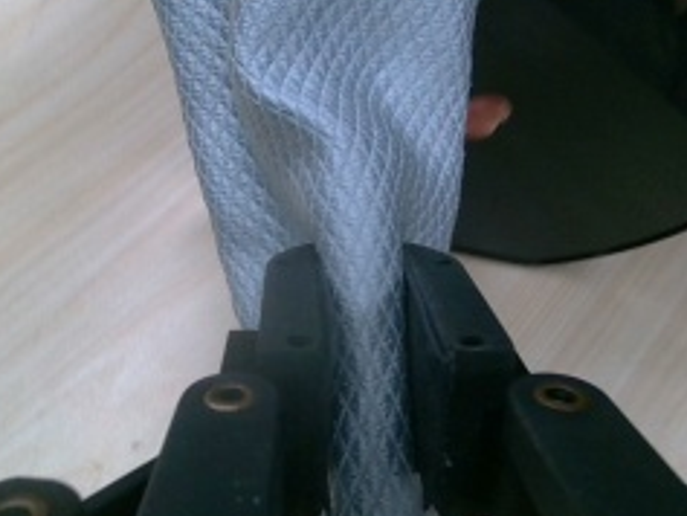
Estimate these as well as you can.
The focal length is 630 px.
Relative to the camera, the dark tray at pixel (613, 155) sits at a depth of 0.205 m.
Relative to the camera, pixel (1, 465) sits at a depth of 0.211 m.
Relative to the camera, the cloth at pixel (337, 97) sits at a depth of 0.091 m.
